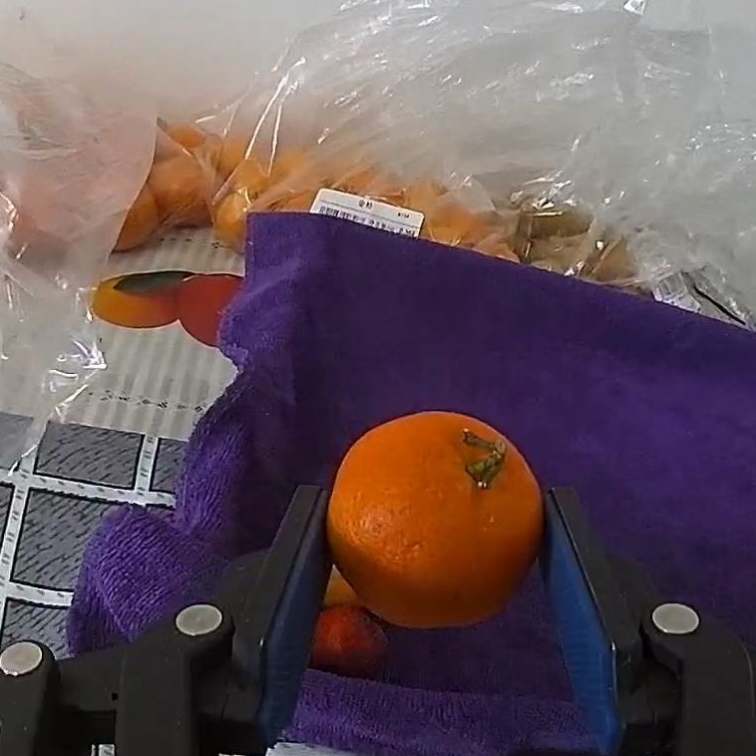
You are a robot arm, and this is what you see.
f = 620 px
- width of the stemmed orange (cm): 3.8
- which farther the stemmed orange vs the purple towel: purple towel
